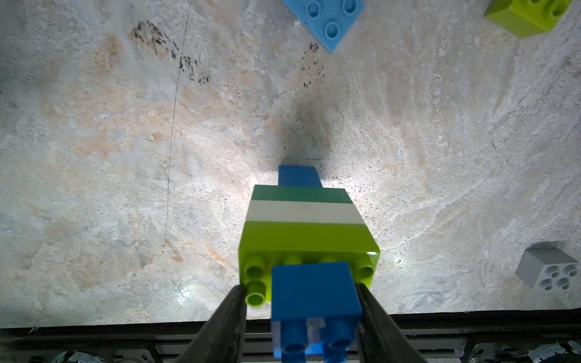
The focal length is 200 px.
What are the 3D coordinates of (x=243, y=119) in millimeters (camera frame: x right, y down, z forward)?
(-42, -44, 164)

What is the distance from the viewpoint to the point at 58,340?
0.886 ft

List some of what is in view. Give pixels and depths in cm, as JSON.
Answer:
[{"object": "green block", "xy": [306, 233], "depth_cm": 9.7}]

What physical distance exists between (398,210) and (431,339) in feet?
0.630

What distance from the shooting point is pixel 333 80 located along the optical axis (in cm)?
15.2

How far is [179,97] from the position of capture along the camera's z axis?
158 millimetres

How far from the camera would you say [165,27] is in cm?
14.1

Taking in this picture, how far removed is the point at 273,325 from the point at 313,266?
0.079ft

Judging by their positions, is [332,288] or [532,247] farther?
[532,247]

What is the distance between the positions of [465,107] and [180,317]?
0.364 m

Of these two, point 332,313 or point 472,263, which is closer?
point 332,313

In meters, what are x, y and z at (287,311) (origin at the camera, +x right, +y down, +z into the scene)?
(-0.003, 0.042, 0.070)

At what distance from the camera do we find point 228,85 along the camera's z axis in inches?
6.08

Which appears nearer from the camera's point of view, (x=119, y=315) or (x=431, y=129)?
(x=431, y=129)

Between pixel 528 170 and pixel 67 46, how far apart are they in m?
0.377

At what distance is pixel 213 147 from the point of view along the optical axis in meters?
0.173

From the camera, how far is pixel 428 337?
0.261 metres

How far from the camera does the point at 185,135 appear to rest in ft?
0.555
